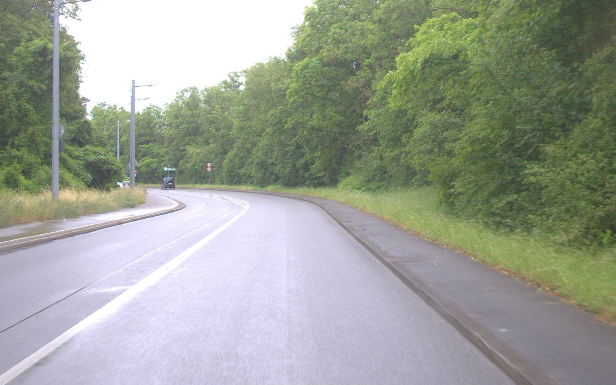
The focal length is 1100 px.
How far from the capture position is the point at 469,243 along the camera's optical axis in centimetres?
1982

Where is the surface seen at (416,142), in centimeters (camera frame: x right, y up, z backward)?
(495, 203, -4903)

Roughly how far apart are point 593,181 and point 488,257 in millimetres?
3813

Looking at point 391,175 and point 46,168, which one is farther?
point 391,175

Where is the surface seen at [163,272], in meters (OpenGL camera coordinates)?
(-2.27, -1.33, -17.51)

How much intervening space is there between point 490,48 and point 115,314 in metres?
17.8

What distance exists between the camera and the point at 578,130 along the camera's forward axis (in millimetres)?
23494

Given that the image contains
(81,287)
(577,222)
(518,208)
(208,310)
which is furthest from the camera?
(518,208)

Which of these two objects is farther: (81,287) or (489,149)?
(489,149)

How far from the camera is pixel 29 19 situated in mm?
66503

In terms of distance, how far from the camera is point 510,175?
25.8 metres

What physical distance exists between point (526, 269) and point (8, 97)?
179ft

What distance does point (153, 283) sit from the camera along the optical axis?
51.9 feet

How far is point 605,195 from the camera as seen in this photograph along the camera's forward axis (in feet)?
64.5

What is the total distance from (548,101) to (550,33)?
279cm

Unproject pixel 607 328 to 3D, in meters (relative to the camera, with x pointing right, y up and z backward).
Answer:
(2.75, -1.27, -10.03)

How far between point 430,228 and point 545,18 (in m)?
5.87

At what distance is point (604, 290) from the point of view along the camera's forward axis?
1114 cm

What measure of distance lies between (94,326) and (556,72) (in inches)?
663

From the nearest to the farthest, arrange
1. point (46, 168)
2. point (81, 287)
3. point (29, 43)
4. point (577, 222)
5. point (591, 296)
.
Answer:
point (591, 296)
point (81, 287)
point (577, 222)
point (46, 168)
point (29, 43)

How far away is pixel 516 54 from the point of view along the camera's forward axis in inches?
981

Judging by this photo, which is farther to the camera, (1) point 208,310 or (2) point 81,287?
(2) point 81,287

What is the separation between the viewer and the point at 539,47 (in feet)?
81.5
